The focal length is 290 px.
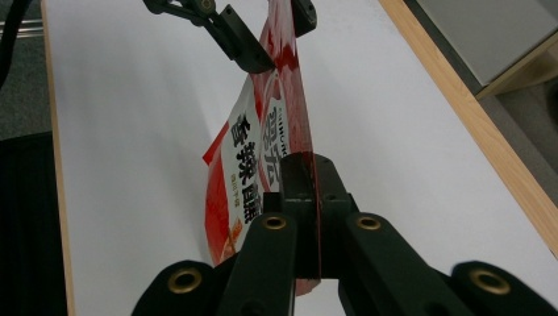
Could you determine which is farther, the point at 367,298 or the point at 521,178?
the point at 521,178

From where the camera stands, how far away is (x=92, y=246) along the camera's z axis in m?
0.249

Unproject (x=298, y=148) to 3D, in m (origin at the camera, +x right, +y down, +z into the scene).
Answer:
(0.007, -0.003, 0.106)

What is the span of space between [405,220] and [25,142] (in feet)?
1.678

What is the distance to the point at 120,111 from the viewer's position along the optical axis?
0.311 m

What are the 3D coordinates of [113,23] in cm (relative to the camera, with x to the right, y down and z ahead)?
(-21.1, -17.2, 36.3)

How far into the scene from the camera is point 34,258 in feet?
0.994

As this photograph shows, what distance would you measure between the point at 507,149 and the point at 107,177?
54.3 centimetres

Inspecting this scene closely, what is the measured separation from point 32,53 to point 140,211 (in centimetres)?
113.5

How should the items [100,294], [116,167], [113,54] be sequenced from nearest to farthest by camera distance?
[100,294]
[116,167]
[113,54]

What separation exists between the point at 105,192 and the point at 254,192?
0.572 ft

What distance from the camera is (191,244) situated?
0.873ft

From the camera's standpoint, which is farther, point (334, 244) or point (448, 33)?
point (448, 33)

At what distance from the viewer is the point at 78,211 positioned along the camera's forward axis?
10.20 inches

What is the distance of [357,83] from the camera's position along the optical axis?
405 mm

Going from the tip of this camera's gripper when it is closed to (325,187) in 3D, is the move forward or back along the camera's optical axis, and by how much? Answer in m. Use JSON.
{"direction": "back", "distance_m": 0.026}

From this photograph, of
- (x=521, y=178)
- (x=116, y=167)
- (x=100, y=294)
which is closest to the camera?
(x=100, y=294)

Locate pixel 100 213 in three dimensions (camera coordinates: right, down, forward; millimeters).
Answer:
(-164, 52, 262)

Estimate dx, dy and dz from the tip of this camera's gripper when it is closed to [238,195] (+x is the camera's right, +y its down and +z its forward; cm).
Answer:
(-3.7, 2.1, 9.2)

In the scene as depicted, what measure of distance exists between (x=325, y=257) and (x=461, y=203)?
13.54 inches

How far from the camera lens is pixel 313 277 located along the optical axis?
0.262 feet

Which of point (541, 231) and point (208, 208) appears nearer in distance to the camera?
point (208, 208)

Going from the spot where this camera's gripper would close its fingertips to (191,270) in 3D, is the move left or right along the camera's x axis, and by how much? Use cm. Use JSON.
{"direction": "left", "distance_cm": 2.7}

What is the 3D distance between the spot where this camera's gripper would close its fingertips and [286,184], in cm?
2.5

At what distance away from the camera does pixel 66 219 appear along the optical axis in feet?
0.836

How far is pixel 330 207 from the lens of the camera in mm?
79

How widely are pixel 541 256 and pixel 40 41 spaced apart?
1479mm
